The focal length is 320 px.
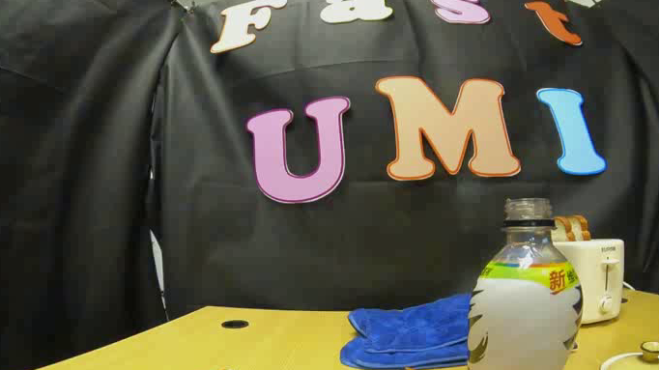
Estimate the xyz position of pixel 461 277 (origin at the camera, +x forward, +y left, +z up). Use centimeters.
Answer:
(70.8, -34.3, -25.6)

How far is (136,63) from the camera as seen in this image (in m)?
0.792

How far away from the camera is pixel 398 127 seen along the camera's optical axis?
76.8 cm

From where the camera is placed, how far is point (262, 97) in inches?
34.41

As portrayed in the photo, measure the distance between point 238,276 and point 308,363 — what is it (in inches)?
17.34

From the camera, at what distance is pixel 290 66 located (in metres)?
0.892

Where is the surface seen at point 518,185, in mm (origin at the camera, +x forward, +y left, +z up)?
(730, -510, 23)

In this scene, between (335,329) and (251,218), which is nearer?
(335,329)

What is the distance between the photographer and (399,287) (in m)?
0.702

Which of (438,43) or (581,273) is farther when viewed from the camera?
(438,43)

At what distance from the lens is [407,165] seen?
74.4cm

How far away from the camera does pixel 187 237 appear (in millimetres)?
727

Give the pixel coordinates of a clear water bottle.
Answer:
[525,312]

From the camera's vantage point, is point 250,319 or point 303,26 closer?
point 250,319

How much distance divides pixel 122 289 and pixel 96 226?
0.638 feet

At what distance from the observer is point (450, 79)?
0.800 m

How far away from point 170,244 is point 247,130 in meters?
0.413

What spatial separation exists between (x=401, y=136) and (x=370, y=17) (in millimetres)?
542
